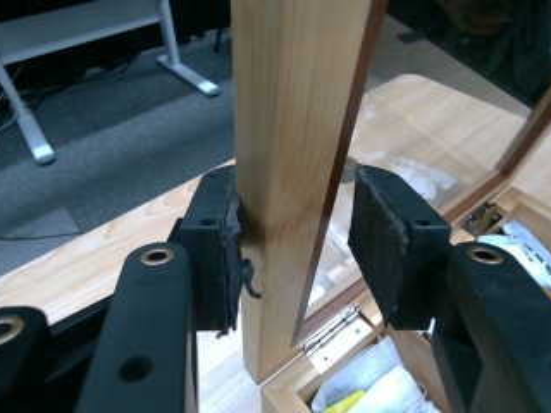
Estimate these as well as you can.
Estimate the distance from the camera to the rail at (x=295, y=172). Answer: 0.08 m
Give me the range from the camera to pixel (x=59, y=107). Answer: 1.72 m
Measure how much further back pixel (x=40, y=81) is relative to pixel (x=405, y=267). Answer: 1.69 m
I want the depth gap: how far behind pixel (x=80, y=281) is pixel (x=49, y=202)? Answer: 0.99 m
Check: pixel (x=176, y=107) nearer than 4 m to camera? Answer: Yep
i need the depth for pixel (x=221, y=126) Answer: 1.62 m
